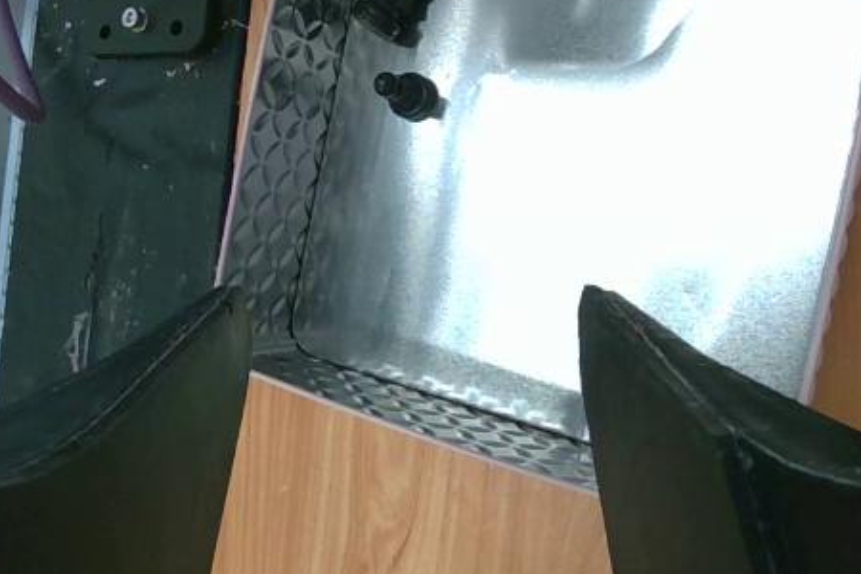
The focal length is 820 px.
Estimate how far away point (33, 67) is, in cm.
37.5
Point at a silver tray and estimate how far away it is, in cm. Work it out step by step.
Pixel: (649, 54)
Edge pixels: (262, 56), (853, 174)
Apparent size = √((853 − 262)² + (174 − 56)²) = 603 px
Actual size ≈ 17.9 cm
Depth = focal length × actual size / apparent size = 820 × 17.9 / 603 = 24.3 cm
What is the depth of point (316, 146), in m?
0.296
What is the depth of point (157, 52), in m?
0.336
